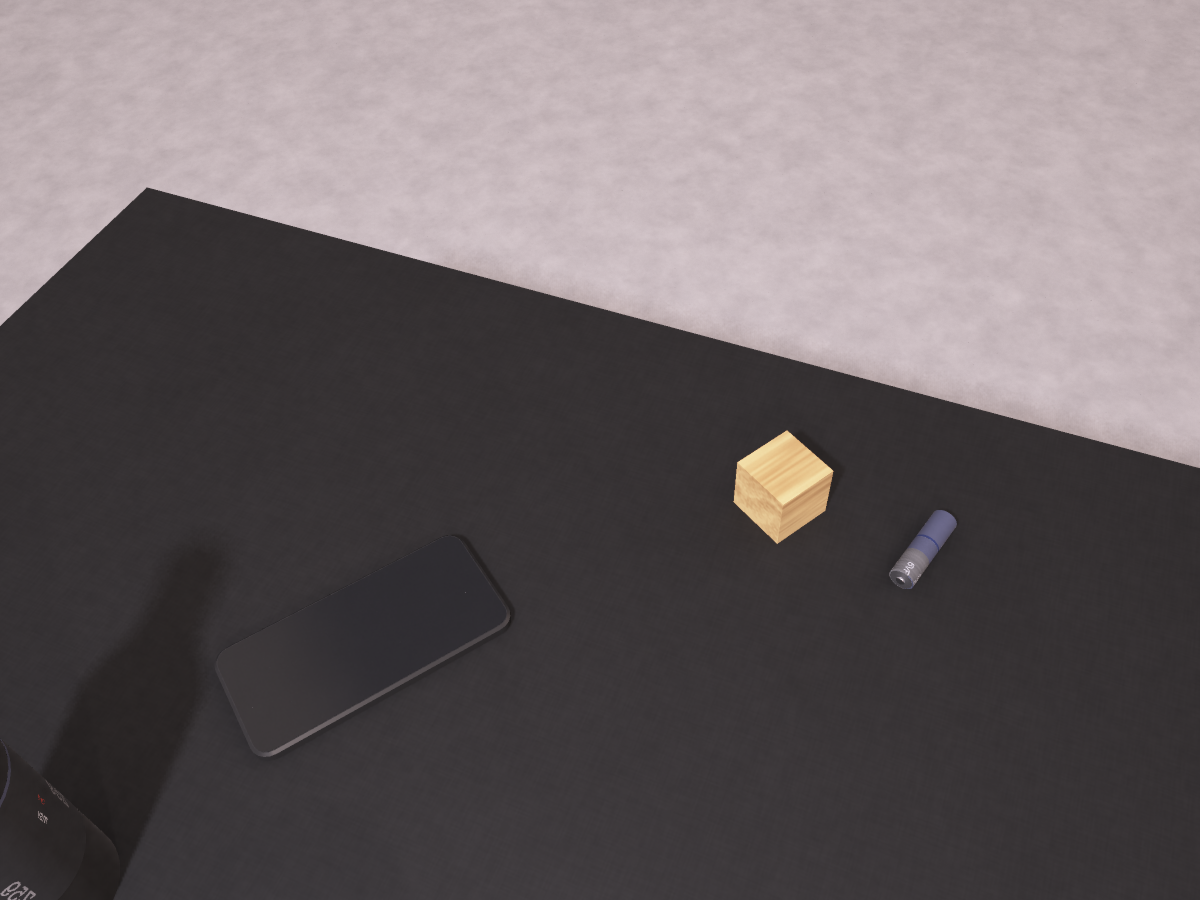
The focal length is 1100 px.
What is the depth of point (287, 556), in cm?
62.3
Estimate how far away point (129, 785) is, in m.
0.541
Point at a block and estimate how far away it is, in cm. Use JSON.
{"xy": [782, 486], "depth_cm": 59.4}
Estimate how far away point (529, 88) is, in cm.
254.2
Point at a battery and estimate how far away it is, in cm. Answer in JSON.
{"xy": [923, 549], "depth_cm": 59.2}
